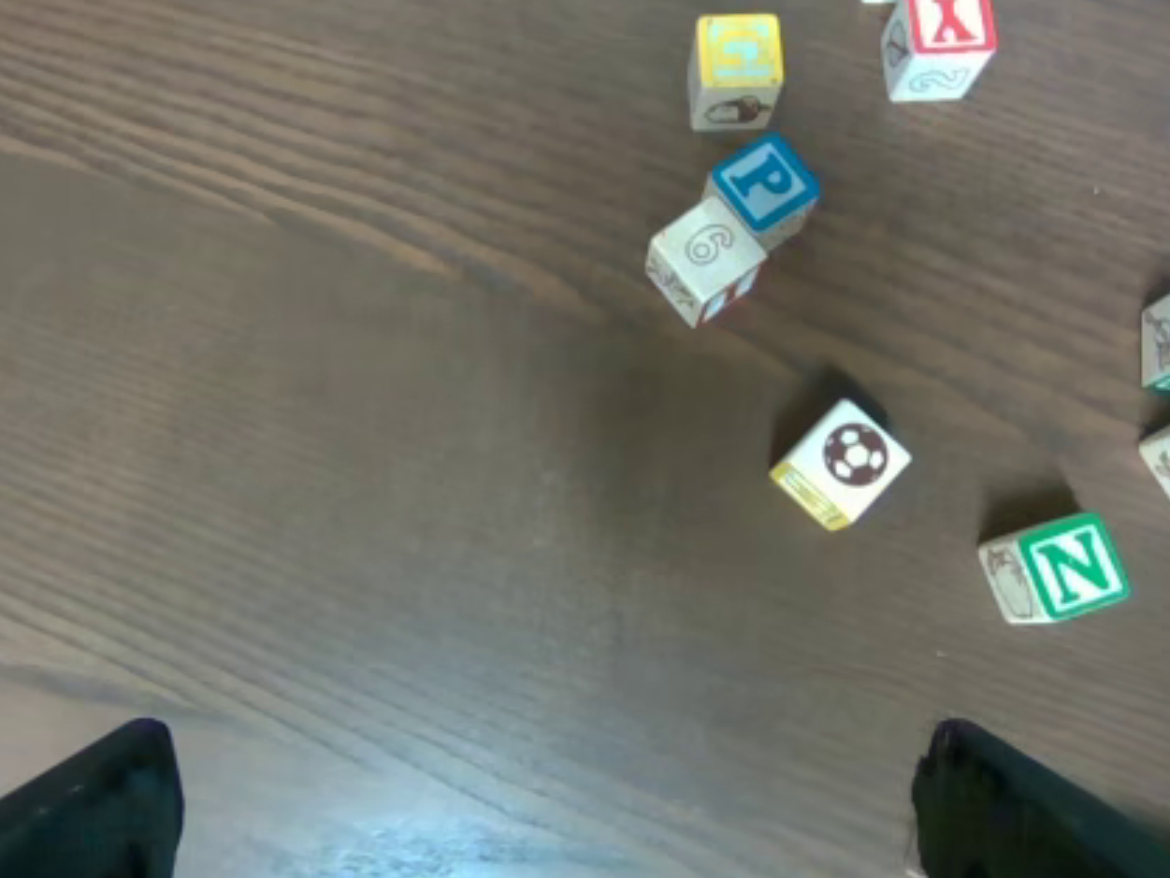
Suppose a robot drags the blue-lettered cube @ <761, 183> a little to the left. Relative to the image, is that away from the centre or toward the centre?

toward the centre

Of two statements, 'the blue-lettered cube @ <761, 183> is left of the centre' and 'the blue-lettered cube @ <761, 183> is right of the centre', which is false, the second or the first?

the first

